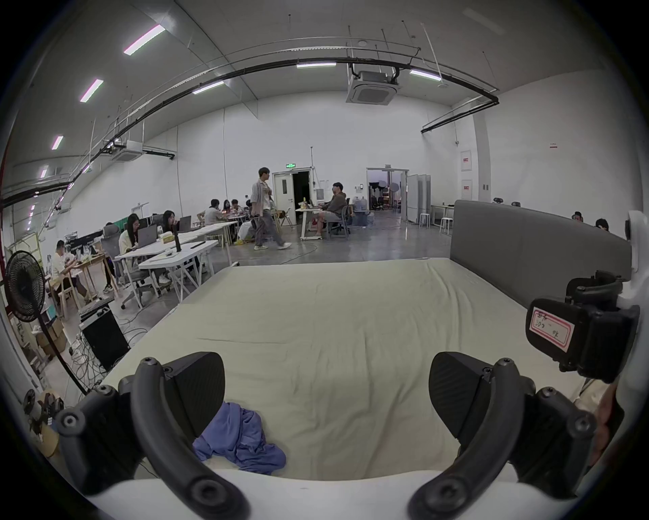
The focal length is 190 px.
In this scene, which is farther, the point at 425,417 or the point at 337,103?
the point at 337,103

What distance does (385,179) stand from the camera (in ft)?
23.402

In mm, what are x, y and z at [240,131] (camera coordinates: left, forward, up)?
(3263, 5918, 4977)

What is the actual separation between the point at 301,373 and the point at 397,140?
7.970m

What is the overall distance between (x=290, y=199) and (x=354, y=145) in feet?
10.308

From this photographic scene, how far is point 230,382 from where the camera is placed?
48.8 centimetres

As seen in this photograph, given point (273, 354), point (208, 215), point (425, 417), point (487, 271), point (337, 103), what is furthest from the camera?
point (337, 103)

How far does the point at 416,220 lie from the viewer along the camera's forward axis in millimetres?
6249

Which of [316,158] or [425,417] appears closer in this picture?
[425,417]

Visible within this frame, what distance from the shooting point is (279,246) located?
13.816ft

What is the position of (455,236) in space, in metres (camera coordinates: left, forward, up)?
(-1.068, 1.333, 0.194)

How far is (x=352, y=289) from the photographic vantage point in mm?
1070

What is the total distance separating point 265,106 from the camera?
18.396 ft

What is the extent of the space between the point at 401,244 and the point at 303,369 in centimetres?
395.1

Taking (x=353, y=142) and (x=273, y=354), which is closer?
(x=273, y=354)

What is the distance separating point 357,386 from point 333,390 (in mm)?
71

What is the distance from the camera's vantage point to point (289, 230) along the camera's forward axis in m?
6.173

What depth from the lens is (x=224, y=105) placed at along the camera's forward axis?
529.7cm

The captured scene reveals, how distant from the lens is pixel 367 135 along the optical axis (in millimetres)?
6090

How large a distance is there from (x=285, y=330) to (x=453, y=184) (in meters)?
8.724

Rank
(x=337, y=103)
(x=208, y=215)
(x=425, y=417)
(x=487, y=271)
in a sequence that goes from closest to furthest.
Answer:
(x=425, y=417) → (x=487, y=271) → (x=208, y=215) → (x=337, y=103)

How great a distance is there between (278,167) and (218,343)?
23.143ft

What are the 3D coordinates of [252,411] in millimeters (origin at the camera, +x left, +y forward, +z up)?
(191, 382, -395)
